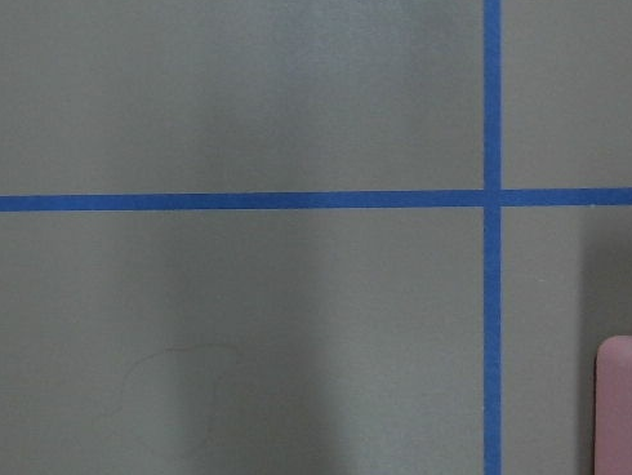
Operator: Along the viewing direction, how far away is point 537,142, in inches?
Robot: That's 14.0 in.
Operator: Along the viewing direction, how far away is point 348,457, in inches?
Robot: That's 14.3 in.
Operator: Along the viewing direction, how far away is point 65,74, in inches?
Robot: That's 14.9 in.
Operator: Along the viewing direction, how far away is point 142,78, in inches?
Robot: That's 14.7 in.
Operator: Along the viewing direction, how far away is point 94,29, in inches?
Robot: That's 14.8 in.
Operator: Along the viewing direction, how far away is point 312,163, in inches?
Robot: That's 14.4 in.
